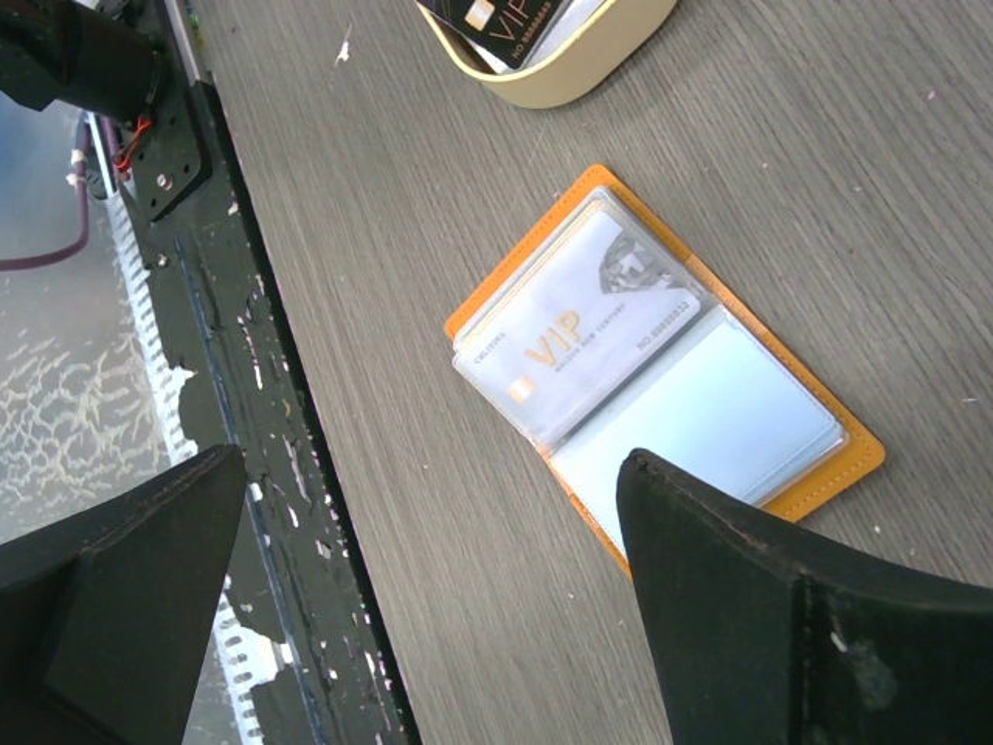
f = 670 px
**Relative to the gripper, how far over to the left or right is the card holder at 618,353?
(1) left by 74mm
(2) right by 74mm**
(2)

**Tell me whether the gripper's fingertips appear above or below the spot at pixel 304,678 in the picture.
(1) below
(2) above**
(2)

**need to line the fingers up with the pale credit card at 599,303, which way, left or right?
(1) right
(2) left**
(1)

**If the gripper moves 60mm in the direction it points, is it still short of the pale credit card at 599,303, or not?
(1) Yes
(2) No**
(1)

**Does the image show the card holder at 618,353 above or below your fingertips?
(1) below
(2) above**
(2)

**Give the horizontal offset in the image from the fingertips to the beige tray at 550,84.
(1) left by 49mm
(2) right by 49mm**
(2)

